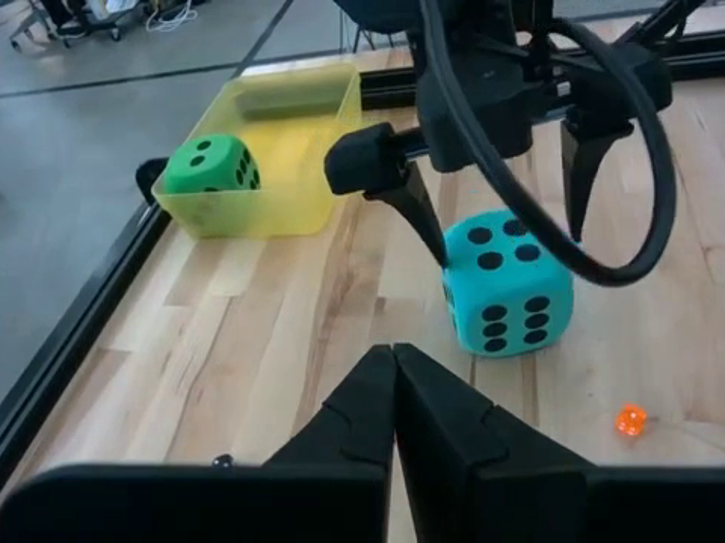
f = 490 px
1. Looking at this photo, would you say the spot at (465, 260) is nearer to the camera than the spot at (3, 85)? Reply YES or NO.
YES.
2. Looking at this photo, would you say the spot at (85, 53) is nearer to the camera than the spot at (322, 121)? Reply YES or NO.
NO.
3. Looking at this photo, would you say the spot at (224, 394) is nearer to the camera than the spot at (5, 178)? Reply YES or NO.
YES.
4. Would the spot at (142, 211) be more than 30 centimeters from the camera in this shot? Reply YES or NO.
YES.
